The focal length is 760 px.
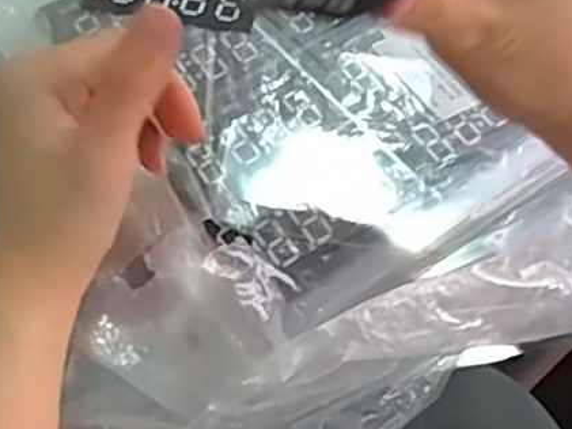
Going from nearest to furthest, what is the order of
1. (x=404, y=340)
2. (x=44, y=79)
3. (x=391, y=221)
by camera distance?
1. (x=44, y=79)
2. (x=404, y=340)
3. (x=391, y=221)

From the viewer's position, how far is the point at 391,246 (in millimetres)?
337

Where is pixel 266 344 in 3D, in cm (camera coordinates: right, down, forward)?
(-0.7, 5.0, 29.7)

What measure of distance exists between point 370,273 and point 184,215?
0.085 metres

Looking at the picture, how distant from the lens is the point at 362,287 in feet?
1.068

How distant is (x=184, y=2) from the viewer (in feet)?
1.334

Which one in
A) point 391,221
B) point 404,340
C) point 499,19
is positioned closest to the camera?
point 499,19

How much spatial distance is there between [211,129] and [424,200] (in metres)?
0.105

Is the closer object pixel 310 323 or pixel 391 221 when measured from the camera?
pixel 310 323

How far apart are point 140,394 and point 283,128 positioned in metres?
0.141

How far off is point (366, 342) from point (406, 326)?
0.065 feet

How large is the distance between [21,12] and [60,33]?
0.095 ft

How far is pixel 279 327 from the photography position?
30.7 cm

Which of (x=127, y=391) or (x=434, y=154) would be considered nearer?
(x=127, y=391)

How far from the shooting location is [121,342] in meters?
0.315

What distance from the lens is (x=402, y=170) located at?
0.356 meters

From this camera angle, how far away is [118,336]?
31.6 cm

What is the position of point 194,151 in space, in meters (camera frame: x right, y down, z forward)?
(-0.043, -0.030, 0.355)

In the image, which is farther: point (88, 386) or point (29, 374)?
point (88, 386)

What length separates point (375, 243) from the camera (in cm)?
33.3

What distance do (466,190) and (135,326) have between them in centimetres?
16.1

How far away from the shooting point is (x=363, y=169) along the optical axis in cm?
35.7

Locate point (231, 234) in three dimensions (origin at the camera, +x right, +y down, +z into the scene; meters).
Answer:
(-0.024, 0.009, 0.331)
